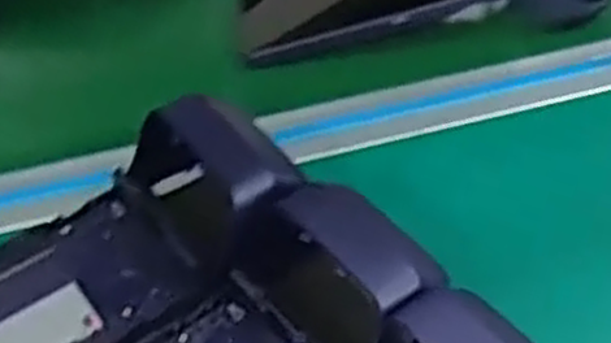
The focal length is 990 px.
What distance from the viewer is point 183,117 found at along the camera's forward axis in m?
0.48

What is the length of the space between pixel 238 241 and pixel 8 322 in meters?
0.11

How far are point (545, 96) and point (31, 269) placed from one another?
290 mm

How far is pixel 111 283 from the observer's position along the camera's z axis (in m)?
0.47

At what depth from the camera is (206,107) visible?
0.48 m

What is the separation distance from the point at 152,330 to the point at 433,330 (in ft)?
0.44

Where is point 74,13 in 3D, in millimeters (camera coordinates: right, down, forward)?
(-151, -106, 699)

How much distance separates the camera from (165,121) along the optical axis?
485 millimetres

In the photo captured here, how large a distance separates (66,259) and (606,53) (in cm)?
33.1

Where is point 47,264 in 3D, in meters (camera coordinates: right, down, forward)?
(-0.117, 0.043, 0.485)

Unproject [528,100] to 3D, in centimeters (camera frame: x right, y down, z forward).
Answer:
(13.0, -4.2, 56.4)

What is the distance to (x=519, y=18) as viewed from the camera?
0.63 metres

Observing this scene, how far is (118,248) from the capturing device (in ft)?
1.57

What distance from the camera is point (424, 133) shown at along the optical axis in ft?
1.78

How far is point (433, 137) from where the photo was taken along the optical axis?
0.54 meters

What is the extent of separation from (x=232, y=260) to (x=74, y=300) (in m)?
0.07

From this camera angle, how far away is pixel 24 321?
46.3cm
